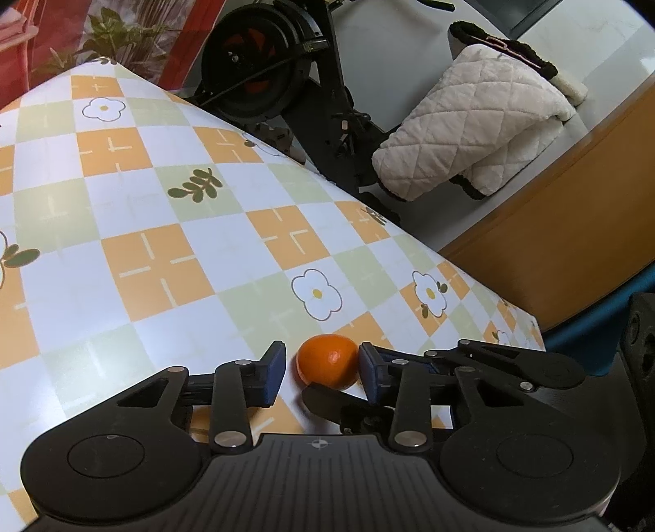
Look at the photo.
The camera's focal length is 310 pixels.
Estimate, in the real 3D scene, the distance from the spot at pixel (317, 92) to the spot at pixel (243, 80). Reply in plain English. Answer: In the real scene, the spot at pixel (317, 92) and the spot at pixel (243, 80) are separated by 10.6 inches, point to point.
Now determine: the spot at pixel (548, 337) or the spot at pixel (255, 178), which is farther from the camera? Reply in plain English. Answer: Comparing the spot at pixel (255, 178) and the spot at pixel (548, 337), the more distant object is the spot at pixel (548, 337).
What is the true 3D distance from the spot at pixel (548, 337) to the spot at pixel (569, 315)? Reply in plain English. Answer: From the spot at pixel (548, 337) to the spot at pixel (569, 315) it is 3.0 inches.
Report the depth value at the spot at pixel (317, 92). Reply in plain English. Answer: The distance between the lens and the spot at pixel (317, 92) is 32.8 inches.
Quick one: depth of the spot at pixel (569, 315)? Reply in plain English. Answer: The camera depth at the spot at pixel (569, 315) is 20.7 inches.
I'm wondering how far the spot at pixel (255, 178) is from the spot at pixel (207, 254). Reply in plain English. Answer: distance from the spot at pixel (207, 254) to the spot at pixel (255, 178) is roughly 3.8 inches
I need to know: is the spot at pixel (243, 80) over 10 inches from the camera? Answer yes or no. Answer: Yes
